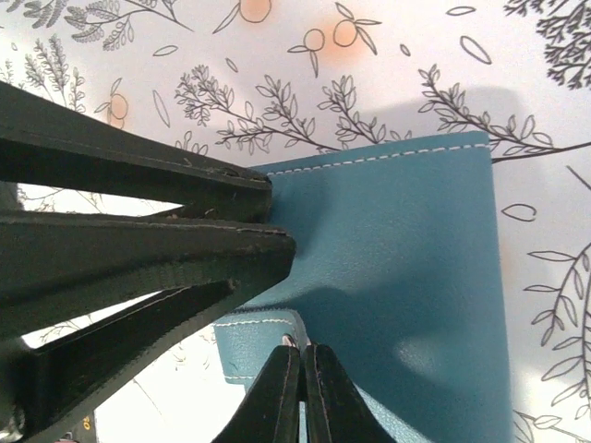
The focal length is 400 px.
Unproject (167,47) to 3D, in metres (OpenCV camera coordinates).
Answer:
(-0.043, -0.058, 0.133)

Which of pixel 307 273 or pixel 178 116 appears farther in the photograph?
pixel 178 116

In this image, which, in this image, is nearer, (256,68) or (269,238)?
(269,238)

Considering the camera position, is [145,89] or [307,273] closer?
[307,273]

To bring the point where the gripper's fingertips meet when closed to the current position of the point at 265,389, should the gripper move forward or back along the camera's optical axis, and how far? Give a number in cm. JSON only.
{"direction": "back", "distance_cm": 2.6}

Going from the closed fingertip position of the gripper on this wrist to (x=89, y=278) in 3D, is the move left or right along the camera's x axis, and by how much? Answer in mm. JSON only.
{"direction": "left", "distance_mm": 34}

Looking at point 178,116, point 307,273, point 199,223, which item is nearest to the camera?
point 199,223

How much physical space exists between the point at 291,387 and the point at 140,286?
0.033 meters

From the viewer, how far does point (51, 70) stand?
0.533 feet

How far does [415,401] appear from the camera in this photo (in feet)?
0.291

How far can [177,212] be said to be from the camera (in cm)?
10.0

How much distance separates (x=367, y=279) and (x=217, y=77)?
0.260 feet

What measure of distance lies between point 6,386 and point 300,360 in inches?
2.28

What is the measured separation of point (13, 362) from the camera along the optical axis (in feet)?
0.255

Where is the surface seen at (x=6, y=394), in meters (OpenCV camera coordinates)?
(-0.055, 0.033, 0.074)

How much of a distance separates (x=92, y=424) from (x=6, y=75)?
166 mm

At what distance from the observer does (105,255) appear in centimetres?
6.3

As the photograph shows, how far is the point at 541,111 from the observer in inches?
3.41

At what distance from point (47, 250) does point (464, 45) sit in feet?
0.310

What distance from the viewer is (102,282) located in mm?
62

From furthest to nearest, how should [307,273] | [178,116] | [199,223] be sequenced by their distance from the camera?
[178,116] > [307,273] > [199,223]

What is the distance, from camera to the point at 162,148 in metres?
0.087

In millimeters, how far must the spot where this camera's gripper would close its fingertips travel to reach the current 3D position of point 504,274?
53

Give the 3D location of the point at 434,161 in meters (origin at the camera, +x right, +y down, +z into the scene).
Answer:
(0.030, -0.013, 0.084)

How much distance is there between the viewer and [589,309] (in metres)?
0.088

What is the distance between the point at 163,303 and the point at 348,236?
4.5cm

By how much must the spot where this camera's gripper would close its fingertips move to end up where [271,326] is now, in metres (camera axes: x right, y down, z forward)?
(-0.009, -0.008, 0.008)
